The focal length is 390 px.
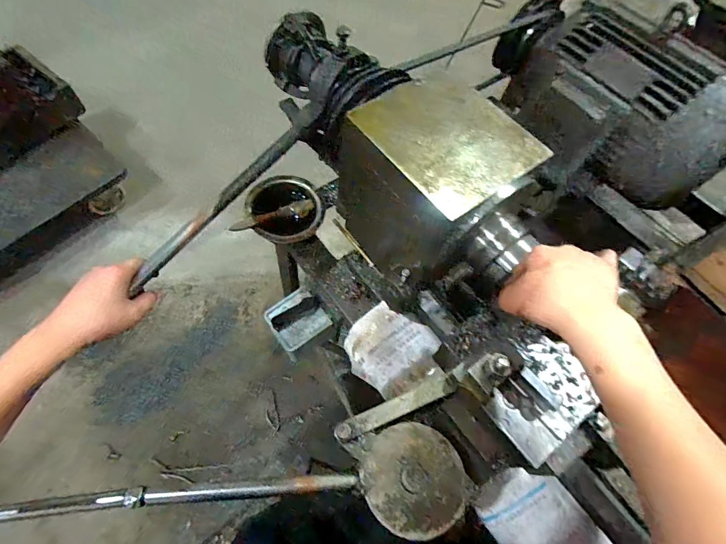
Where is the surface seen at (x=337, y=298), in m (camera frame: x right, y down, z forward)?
(-0.047, 0.045, 0.663)

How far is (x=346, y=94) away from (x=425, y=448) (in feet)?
1.446

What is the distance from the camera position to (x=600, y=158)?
59.4 centimetres

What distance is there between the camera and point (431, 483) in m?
0.389

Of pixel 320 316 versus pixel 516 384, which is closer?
pixel 516 384

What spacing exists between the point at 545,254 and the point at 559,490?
0.342 metres

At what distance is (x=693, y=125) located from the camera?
1.752ft

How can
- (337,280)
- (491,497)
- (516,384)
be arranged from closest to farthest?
(516,384) → (491,497) → (337,280)

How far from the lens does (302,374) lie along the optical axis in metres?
1.289

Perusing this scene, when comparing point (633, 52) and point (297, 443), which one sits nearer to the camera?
point (633, 52)

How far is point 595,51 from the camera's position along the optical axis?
0.576 metres

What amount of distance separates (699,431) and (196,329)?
1.327 m

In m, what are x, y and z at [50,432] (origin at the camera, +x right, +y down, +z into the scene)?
(-0.851, 0.436, 1.005)

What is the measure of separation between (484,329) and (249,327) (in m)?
1.107

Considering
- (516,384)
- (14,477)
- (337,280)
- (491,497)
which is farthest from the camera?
(14,477)

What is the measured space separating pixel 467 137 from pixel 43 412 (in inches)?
48.45

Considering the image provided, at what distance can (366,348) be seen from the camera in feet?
2.083

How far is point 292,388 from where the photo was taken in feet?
4.211

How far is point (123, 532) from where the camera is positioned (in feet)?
3.366

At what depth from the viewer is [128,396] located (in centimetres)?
116.0

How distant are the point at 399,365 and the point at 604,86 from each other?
0.494 meters

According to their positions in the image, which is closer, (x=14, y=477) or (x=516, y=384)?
(x=516, y=384)

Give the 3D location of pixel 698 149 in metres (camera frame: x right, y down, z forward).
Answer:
(0.431, -0.158, 0.532)
